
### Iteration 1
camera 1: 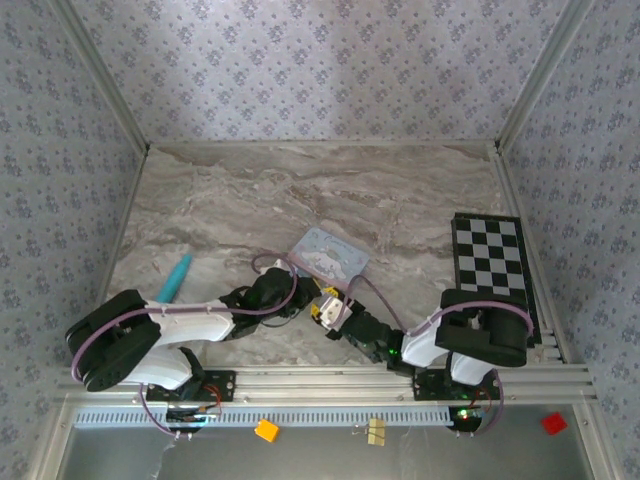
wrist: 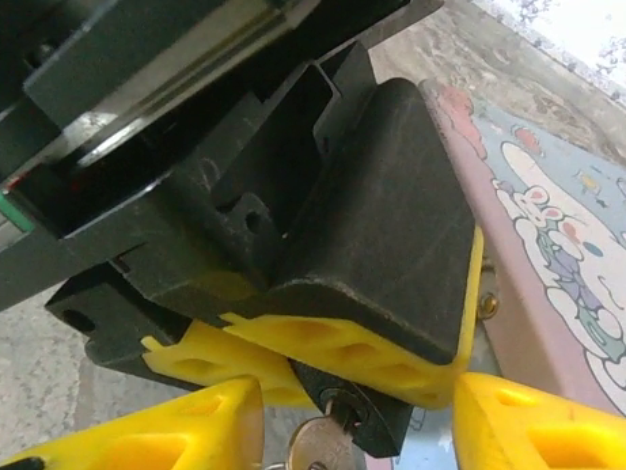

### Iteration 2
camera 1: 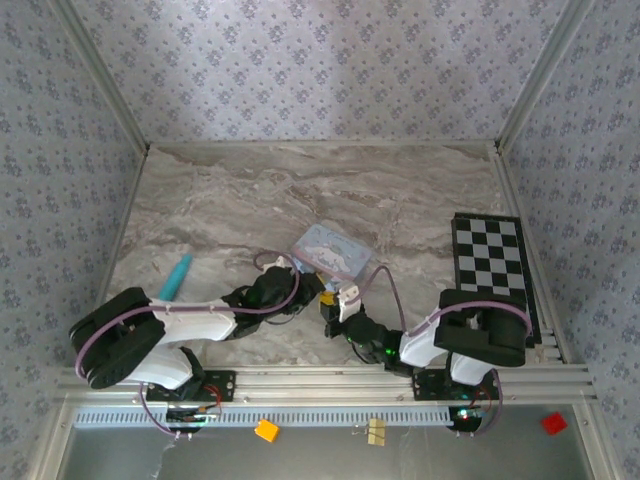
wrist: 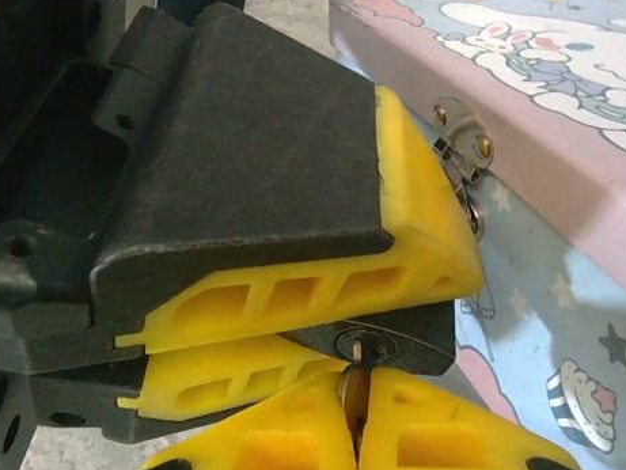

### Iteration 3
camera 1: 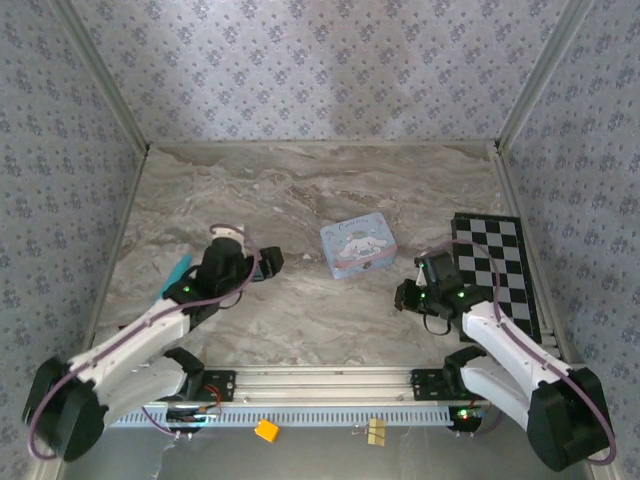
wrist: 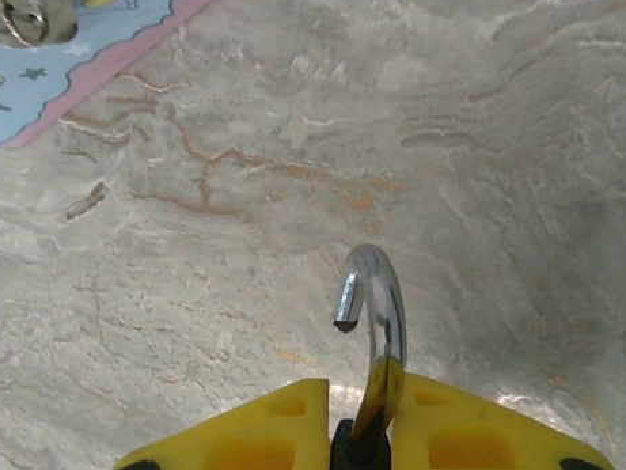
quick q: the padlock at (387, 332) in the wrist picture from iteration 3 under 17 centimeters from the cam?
yes
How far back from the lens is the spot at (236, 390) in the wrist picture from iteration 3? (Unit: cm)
16.4 centimeters
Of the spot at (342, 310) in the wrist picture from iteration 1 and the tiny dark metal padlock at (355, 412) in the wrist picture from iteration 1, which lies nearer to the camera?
the spot at (342, 310) in the wrist picture from iteration 1
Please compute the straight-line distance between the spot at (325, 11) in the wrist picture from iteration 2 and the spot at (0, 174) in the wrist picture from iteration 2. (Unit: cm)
41.2 centimeters
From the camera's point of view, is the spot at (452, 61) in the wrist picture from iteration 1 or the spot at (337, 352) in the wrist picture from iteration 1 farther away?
the spot at (452, 61) in the wrist picture from iteration 1
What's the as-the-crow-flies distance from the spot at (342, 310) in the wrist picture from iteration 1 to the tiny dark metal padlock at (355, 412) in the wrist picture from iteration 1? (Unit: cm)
3.5 centimeters
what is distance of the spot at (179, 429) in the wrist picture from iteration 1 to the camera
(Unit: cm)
7.6 centimeters
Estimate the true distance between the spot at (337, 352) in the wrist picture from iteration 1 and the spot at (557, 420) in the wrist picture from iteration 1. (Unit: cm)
3.5 centimeters
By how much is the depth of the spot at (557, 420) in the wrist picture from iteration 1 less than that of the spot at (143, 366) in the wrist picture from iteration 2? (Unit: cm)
2.1 centimeters
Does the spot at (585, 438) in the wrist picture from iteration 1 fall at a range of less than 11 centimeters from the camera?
yes
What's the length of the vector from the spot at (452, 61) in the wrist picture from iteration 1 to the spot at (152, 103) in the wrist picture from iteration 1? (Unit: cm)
44.8 centimeters
